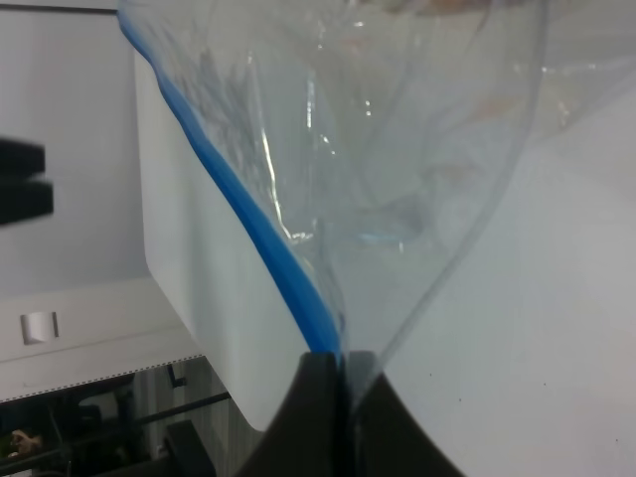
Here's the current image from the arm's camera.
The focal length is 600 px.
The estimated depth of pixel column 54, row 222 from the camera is 742 mm.
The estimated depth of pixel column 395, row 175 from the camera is 309 mm.
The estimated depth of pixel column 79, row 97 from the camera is 680 mm.
